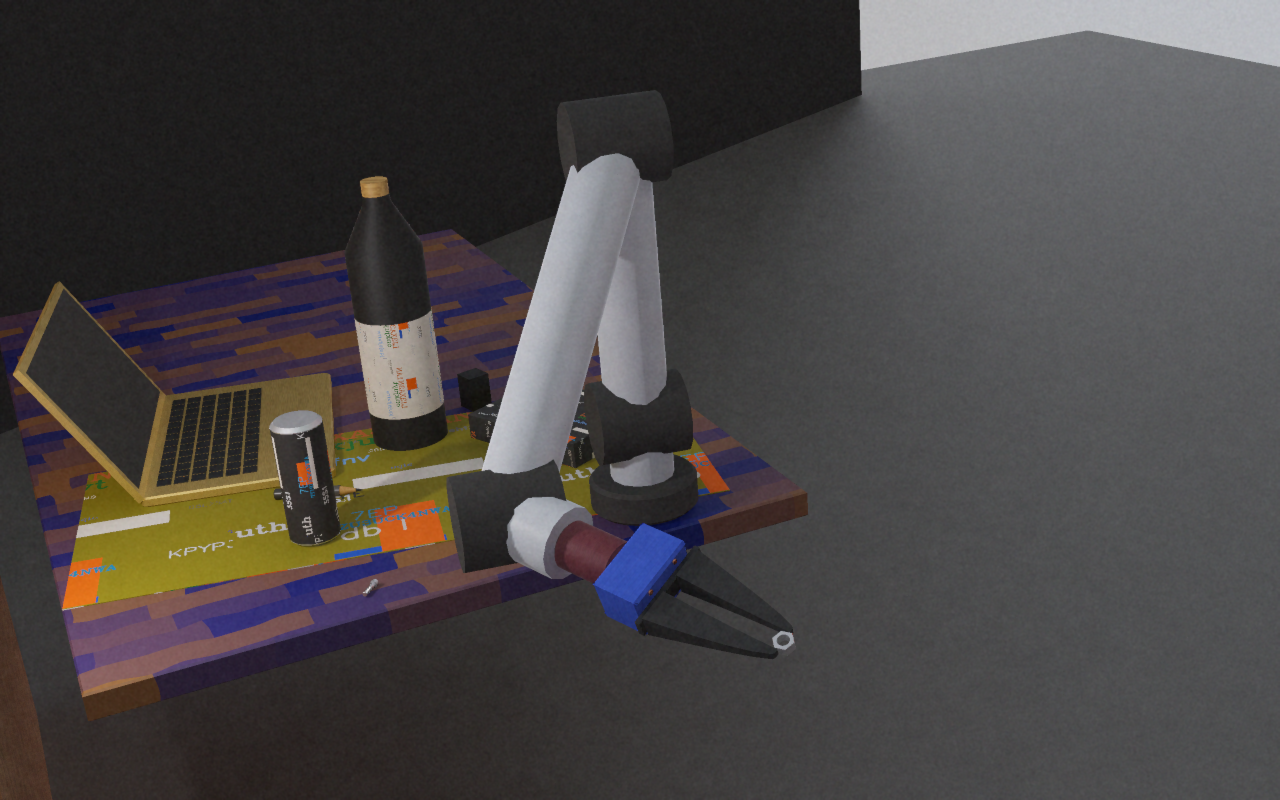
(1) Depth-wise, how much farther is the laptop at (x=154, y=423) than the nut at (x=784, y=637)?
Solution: 70 centimetres
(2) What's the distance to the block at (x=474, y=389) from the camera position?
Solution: 193 centimetres
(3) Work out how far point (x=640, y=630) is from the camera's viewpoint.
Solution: 128 centimetres
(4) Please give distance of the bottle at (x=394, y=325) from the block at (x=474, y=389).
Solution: 18 centimetres
